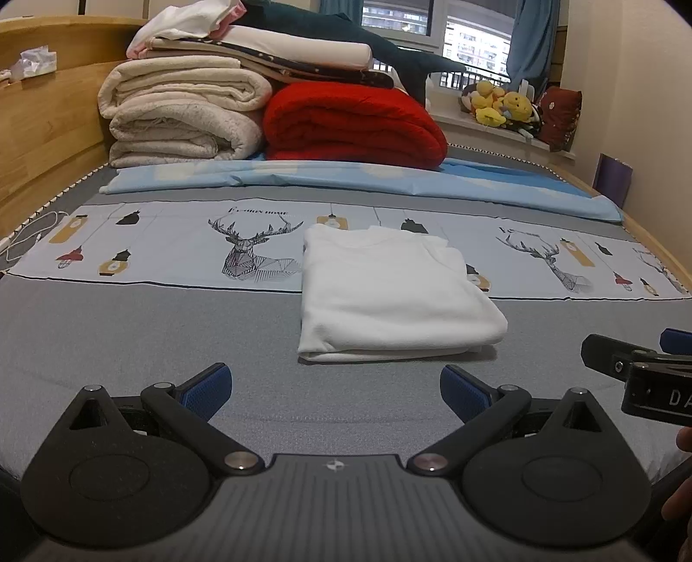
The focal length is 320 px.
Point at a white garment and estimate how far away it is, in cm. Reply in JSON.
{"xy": [383, 293], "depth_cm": 38.0}
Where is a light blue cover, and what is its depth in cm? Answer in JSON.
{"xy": [359, 176], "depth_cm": 81.1}
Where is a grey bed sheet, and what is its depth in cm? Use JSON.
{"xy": [65, 336], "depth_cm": 32.5}
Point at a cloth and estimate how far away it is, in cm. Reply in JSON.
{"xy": [217, 78], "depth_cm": 77.7}
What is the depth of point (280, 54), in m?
0.798
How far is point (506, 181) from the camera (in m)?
1.022
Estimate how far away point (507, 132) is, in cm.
130.8
